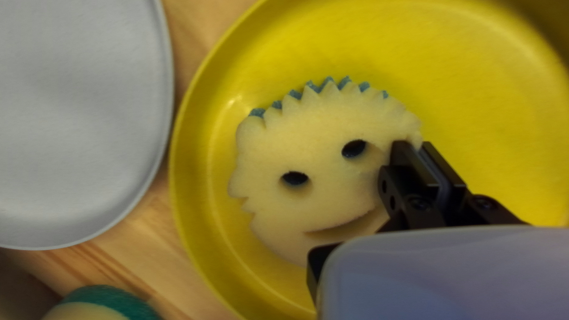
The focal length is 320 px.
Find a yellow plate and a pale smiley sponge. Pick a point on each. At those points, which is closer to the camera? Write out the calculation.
Yellow plate: at (207, 178), depth ~ 20.7 cm
Pale smiley sponge: at (319, 130), depth ~ 14.9 cm
Comparison: 14.9 < 20.7
Closer to the camera: pale smiley sponge
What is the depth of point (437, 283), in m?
0.07
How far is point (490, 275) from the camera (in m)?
0.07
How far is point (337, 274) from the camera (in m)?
0.07
